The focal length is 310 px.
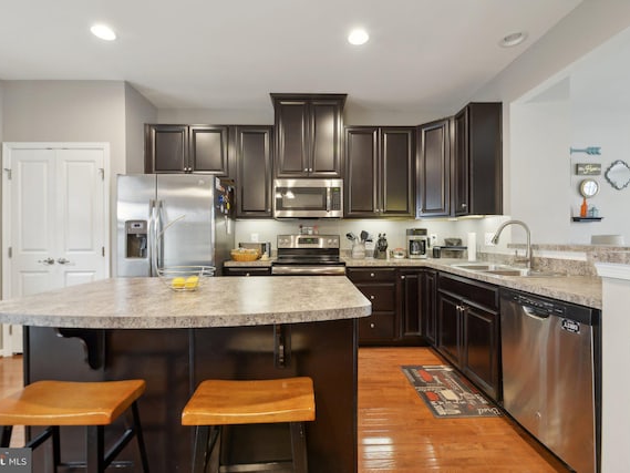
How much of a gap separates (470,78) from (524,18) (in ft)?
2.99

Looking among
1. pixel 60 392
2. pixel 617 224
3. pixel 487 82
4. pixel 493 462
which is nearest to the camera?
pixel 60 392

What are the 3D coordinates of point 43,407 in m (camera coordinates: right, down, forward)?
(-0.89, 0.56, 0.98)

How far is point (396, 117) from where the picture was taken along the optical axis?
4.02 metres

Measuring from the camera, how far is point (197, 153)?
3646 millimetres

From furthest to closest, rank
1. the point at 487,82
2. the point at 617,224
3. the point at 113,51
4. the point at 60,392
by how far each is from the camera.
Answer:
the point at 617,224, the point at 487,82, the point at 113,51, the point at 60,392

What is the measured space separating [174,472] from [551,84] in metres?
3.59

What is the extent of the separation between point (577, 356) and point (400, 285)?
193 cm

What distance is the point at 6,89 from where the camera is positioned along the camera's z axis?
3126 mm

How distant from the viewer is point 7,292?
306 centimetres

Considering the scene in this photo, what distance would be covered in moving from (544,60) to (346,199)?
2123 mm

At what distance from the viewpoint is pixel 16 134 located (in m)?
3.12

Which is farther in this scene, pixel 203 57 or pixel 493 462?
pixel 203 57

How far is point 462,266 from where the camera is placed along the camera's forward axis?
115 inches

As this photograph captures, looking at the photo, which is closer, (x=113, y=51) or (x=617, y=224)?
(x=113, y=51)

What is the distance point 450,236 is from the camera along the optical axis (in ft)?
13.3

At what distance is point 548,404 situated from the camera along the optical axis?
1.68 m

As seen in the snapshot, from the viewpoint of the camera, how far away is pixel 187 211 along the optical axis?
3.01m

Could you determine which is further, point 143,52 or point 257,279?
point 143,52

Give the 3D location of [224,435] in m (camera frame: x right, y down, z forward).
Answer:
(-0.37, 0.81, 1.25)

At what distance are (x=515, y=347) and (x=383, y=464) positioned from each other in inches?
42.1

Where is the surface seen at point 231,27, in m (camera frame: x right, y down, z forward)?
(-0.65, -1.63, 2.37)

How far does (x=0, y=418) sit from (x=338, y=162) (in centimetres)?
324
